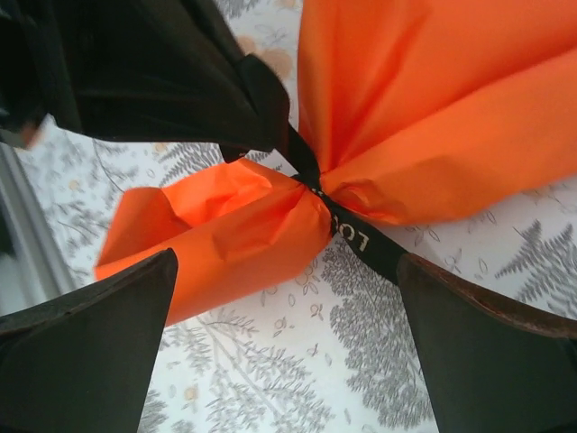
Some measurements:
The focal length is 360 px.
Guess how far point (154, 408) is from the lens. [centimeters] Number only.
26.1
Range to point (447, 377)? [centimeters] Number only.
10.4
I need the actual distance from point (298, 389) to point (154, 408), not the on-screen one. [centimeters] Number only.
11.1
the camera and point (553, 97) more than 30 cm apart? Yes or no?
No
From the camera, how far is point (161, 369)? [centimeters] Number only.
26.8
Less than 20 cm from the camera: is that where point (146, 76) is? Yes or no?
Yes
